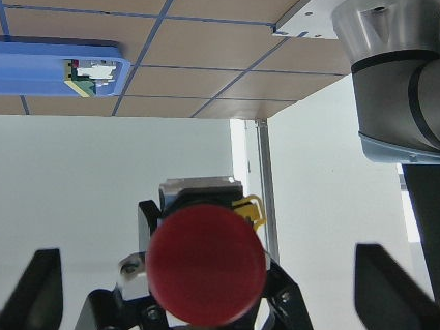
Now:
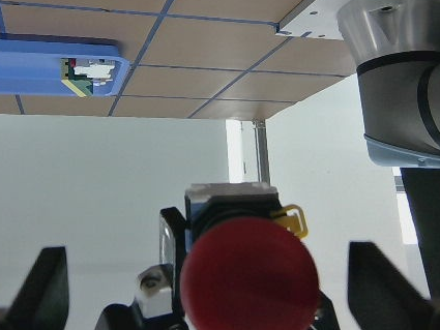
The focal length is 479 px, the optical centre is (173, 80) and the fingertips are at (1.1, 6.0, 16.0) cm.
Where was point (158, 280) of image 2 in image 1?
[137, 266]
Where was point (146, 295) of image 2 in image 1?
[125, 279]
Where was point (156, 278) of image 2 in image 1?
[135, 265]
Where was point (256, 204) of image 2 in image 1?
[221, 195]
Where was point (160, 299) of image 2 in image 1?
[138, 283]
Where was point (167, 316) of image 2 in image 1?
[144, 298]
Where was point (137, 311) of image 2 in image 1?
[118, 295]
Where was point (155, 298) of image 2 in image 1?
[133, 282]
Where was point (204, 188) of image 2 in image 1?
[177, 182]
